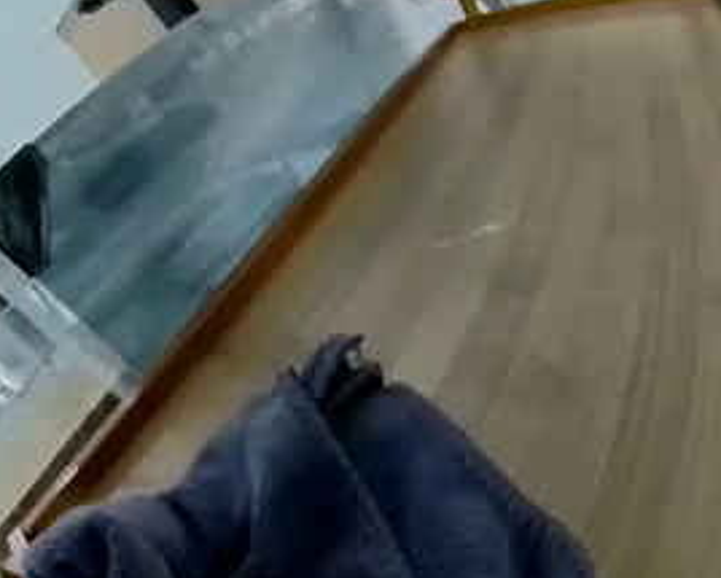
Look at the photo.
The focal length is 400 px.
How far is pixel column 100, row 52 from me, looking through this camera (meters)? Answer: 0.742
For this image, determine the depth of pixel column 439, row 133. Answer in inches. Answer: 12.5
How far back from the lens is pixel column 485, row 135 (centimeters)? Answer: 29.0
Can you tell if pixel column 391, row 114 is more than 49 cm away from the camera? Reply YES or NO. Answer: NO
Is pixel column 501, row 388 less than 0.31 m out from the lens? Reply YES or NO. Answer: YES
